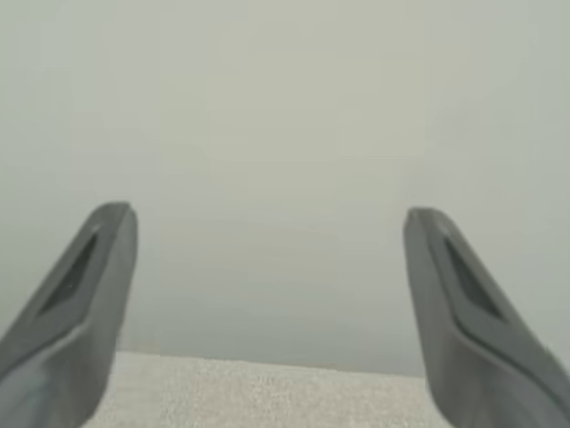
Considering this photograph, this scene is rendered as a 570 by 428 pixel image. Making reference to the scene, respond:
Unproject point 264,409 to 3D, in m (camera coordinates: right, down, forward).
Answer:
(-0.013, 0.119, 0.426)

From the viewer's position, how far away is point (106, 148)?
1.815ft

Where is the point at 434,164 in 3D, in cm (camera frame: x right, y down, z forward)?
(11.8, -3.9, 54.8)

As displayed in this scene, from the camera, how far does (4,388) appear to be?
0.235 feet

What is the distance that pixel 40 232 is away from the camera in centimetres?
60.2

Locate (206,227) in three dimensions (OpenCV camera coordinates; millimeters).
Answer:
(-68, 11, 590)

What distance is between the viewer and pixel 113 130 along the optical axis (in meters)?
0.544

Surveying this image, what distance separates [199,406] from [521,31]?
33.9 cm

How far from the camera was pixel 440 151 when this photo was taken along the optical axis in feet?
1.774

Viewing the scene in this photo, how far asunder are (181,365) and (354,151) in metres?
0.214

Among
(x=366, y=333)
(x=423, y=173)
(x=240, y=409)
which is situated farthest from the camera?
(x=366, y=333)

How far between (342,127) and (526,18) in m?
0.154

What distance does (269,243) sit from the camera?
0.594 metres

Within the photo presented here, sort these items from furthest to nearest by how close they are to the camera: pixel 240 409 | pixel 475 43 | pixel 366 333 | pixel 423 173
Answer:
pixel 366 333 > pixel 423 173 > pixel 475 43 > pixel 240 409

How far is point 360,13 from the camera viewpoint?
0.486 metres

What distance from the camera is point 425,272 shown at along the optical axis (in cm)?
9.6

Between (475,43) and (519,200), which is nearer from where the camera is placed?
(475,43)

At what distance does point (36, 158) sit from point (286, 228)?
0.724 ft

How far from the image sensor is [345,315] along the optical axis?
2.071 feet

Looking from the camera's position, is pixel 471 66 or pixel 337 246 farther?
pixel 337 246

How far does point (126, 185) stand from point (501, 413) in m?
0.521

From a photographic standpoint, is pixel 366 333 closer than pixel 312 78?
No

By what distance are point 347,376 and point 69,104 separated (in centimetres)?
29.9
